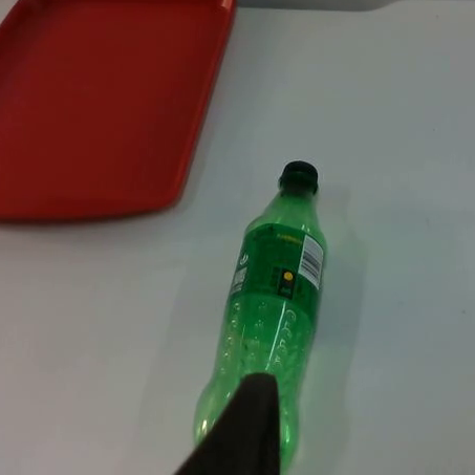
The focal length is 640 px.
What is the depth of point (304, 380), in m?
0.430
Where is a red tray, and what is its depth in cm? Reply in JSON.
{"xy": [93, 77], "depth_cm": 66.0}
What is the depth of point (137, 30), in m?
0.712
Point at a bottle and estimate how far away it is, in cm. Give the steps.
Position in the image: (276, 288)
Opposite edges: (229, 297), (315, 321)
Size in the image = sqrt((315 - 229)^2 + (321 - 297)^2) = 89 px
Actual size: about 5.8 cm
Depth = focal length * actual size / size in the image = 640 * 5.8 / 89 = 41.7 cm
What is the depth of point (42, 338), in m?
0.463
